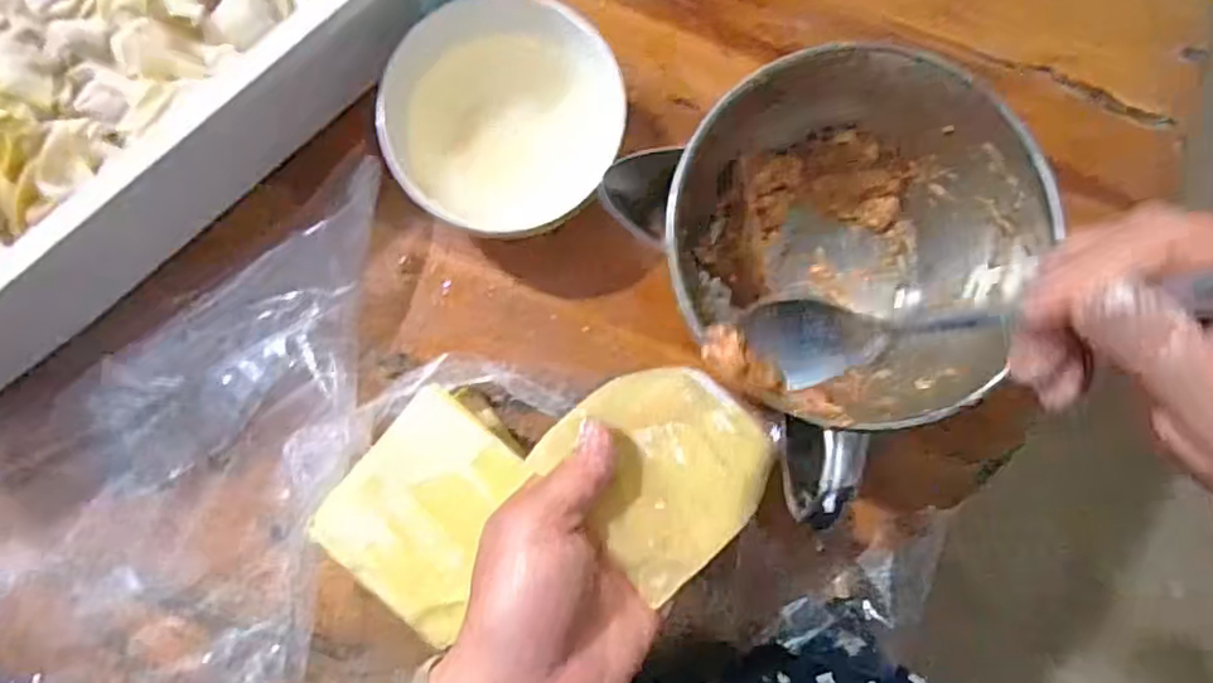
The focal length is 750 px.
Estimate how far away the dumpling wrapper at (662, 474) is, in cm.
30.9
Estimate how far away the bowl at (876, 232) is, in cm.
36.3
